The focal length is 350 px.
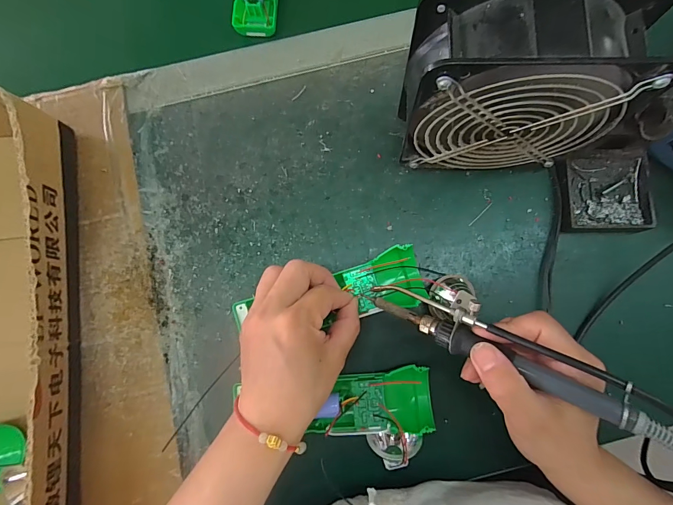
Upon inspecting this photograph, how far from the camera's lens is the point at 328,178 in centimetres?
32.9

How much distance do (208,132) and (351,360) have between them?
25.0 cm

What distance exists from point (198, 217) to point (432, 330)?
23.2 centimetres

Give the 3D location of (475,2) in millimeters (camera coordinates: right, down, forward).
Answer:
(78, -140, 189)

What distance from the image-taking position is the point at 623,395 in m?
0.185

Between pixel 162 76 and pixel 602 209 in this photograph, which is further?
pixel 162 76

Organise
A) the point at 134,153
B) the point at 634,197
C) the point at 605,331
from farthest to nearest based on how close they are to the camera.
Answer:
the point at 605,331 → the point at 134,153 → the point at 634,197

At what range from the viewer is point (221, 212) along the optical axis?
13.11 inches

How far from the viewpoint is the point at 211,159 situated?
1.110 ft

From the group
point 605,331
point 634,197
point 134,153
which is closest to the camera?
point 634,197

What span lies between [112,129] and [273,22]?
0.182m

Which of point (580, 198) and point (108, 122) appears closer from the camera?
point (580, 198)

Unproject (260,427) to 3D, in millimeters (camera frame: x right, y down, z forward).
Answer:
(-46, 106, 219)

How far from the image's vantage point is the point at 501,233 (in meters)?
0.311

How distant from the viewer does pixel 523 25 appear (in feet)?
0.583

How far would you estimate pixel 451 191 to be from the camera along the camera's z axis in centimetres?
31.8

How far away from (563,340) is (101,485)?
0.368 m

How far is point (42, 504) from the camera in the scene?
0.822 ft

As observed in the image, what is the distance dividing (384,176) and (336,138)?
5.9 cm

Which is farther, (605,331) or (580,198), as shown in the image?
(605,331)

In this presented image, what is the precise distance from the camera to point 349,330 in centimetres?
25.9

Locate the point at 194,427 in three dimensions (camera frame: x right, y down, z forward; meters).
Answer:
(-0.120, 0.149, 0.312)

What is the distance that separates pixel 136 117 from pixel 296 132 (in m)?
0.152
